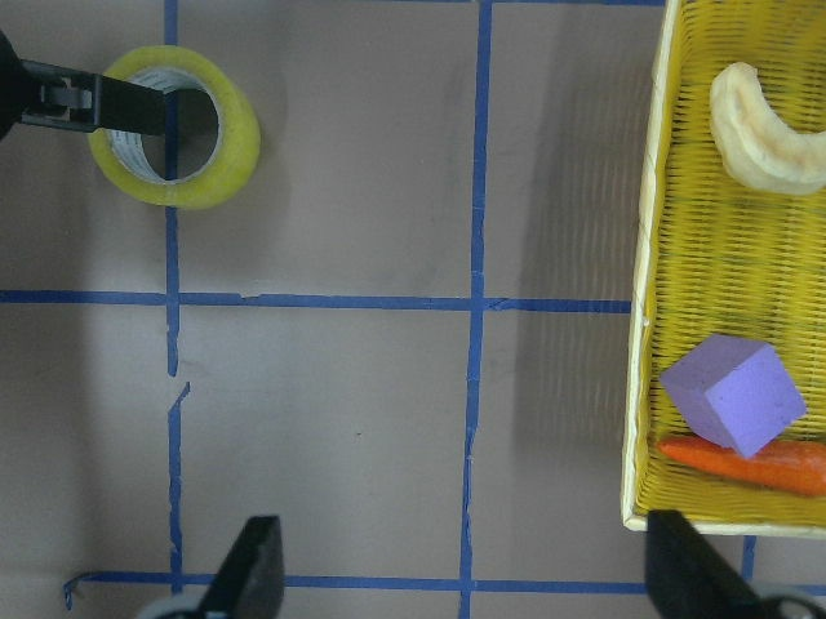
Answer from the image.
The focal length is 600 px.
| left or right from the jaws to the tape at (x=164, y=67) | left |
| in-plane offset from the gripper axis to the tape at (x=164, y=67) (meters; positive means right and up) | (-0.190, 0.200) |
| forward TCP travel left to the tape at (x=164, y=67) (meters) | 0.277 |
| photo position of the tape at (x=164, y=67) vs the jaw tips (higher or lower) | higher |
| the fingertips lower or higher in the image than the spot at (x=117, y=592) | higher |
